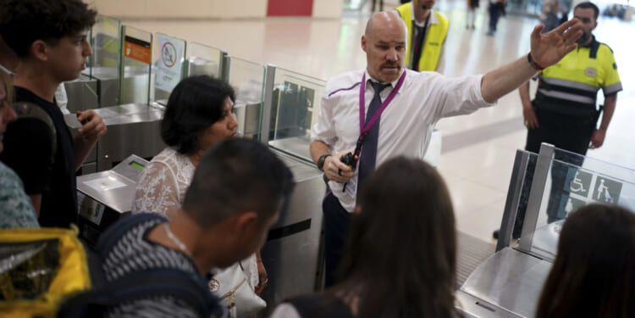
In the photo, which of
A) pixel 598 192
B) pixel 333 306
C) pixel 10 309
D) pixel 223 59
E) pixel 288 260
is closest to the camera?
pixel 10 309

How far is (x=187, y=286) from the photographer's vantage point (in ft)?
3.68

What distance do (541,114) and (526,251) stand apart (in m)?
1.80

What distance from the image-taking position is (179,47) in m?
3.90

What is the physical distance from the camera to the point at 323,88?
3516 millimetres

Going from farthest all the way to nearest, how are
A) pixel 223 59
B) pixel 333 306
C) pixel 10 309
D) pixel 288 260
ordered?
pixel 223 59 → pixel 288 260 → pixel 333 306 → pixel 10 309

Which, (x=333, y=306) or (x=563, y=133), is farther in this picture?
(x=563, y=133)

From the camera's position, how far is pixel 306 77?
3.59 metres

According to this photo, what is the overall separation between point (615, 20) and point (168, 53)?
659 inches

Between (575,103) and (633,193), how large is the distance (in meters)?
1.85

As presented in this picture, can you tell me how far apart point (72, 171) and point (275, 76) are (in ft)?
6.02

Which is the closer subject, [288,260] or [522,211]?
[522,211]

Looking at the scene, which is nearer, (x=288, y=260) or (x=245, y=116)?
(x=288, y=260)

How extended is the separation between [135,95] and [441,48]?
2.51 m

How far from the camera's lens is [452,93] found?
8.11 ft

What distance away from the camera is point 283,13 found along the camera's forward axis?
49.7 feet

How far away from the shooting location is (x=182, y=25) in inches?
484

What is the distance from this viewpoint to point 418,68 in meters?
5.14

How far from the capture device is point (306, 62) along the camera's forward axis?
34.2 ft

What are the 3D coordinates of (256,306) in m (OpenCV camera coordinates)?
(-0.23, 0.56, 2.36)

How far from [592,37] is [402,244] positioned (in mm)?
3504

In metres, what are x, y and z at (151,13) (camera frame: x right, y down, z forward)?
(-3.28, -2.88, 12.36)

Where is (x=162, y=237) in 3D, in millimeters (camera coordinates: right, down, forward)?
(-312, 157, 1260)
